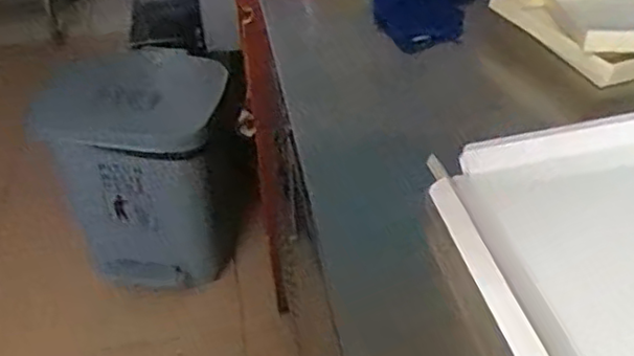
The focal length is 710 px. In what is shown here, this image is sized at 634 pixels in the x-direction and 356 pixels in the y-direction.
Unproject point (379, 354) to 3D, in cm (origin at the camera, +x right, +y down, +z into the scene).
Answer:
(12.9, 36.6, 147.4)

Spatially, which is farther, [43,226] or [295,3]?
[43,226]

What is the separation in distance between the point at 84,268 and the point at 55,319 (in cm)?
14.8

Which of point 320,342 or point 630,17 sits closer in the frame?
point 630,17

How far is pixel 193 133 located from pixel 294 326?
47.5cm

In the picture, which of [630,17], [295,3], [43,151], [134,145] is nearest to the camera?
[630,17]

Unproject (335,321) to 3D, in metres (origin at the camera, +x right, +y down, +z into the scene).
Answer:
(0.038, 0.302, 1.491)

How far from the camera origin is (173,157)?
139.9 centimetres

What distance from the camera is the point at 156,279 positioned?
161.1 cm

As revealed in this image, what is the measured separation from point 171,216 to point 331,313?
0.40 meters

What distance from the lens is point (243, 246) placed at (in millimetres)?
1552

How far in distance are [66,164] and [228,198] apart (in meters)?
0.35

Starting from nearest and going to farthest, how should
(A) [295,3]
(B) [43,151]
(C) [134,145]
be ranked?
1. (A) [295,3]
2. (C) [134,145]
3. (B) [43,151]

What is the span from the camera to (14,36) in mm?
2476

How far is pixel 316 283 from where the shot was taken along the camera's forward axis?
147.5 cm

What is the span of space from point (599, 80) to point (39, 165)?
1.17 metres

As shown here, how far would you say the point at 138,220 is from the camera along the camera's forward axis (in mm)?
1534

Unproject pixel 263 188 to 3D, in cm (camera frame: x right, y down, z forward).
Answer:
(-11.1, 2.3, 145.5)

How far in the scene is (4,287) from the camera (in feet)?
5.53

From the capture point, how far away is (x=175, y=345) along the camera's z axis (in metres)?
1.64

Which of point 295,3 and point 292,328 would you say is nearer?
point 295,3

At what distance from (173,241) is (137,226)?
0.08m

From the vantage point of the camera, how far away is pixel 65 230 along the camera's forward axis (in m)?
1.61
